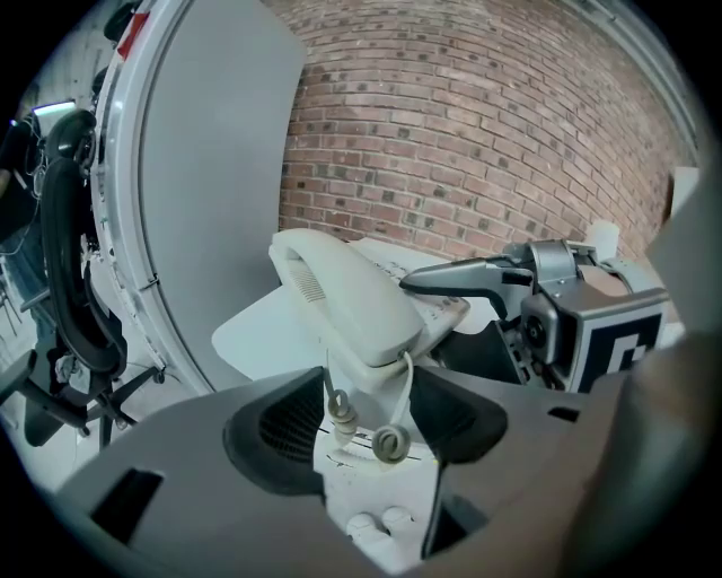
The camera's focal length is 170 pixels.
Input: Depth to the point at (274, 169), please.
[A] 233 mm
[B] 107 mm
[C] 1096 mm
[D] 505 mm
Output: D
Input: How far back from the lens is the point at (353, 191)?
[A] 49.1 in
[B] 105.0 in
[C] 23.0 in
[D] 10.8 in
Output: C
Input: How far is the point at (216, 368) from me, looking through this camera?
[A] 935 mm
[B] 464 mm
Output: B
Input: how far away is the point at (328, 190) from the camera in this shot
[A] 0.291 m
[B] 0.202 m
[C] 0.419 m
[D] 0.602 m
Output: D
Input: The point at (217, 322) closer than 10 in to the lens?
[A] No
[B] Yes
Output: A
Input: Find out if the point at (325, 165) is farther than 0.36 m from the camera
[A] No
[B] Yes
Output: B
